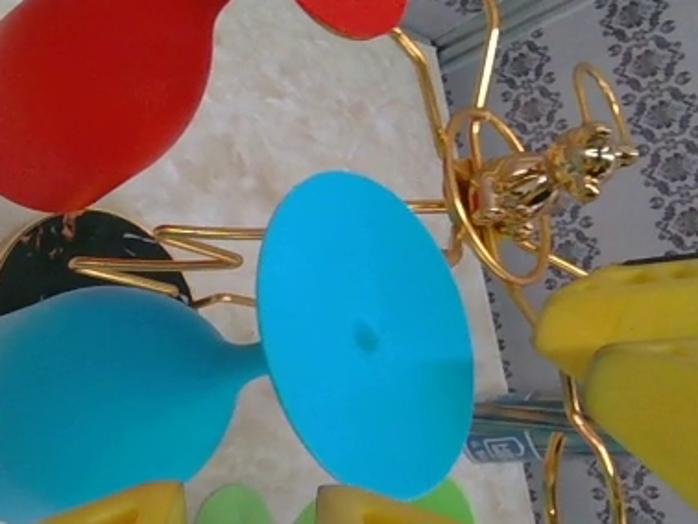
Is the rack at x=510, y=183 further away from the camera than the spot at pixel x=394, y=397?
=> yes
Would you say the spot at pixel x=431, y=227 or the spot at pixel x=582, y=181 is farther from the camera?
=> The spot at pixel x=431, y=227, it's more distant.
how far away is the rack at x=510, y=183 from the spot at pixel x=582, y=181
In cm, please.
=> It comes to 2.3 cm.
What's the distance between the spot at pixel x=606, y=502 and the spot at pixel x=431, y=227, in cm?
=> Approximately 35.9 cm.
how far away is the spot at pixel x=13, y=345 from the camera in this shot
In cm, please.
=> 21.4 cm.
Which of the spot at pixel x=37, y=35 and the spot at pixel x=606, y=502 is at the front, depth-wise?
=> The spot at pixel x=37, y=35 is nearer the lens.
